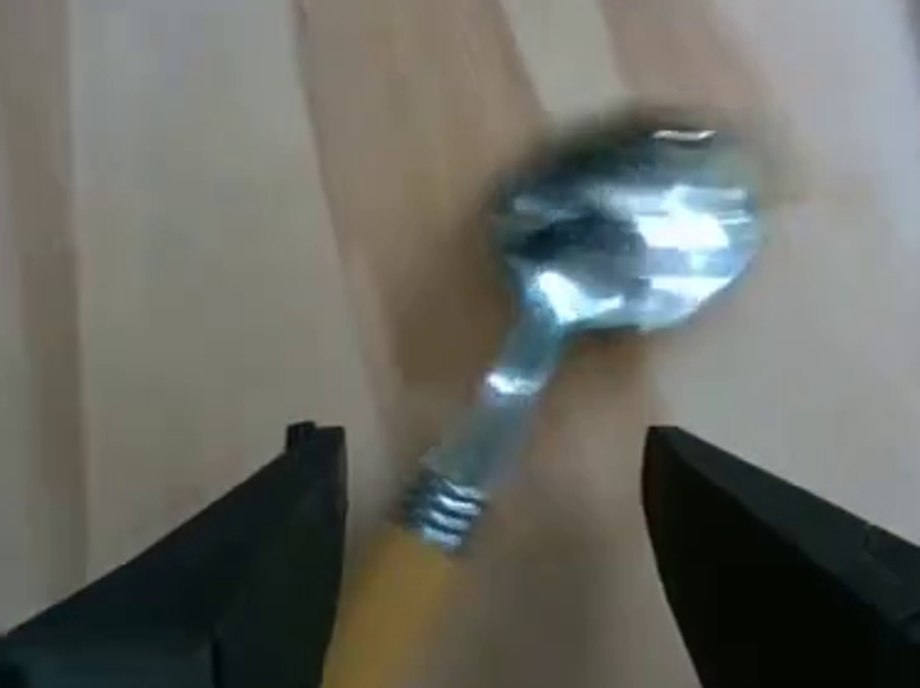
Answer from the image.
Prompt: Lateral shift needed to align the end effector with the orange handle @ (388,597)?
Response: 1.7 centimetres to the left

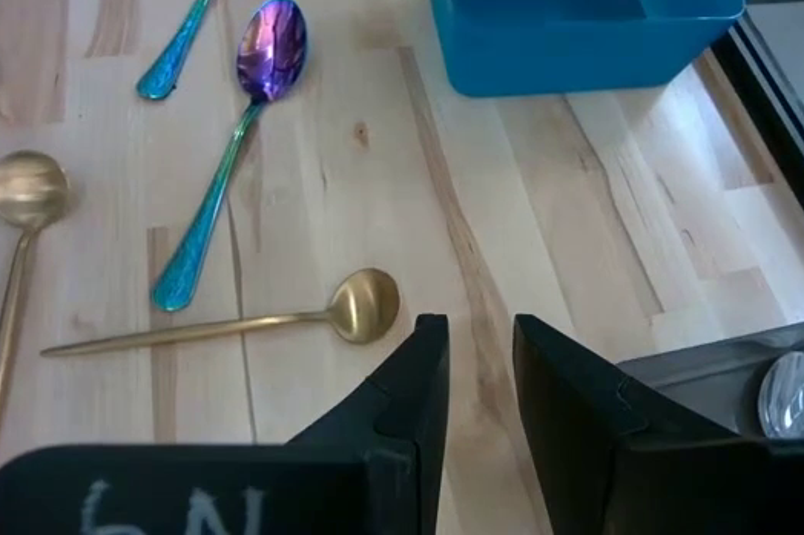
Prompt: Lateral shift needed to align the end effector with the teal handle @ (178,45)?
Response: 18.3 centimetres to the left

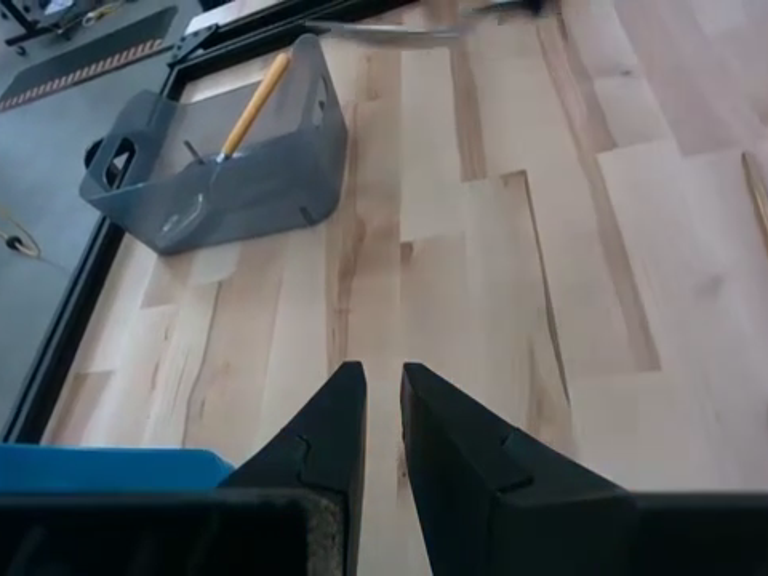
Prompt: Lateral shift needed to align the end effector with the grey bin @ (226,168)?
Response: 8.7 centimetres to the left

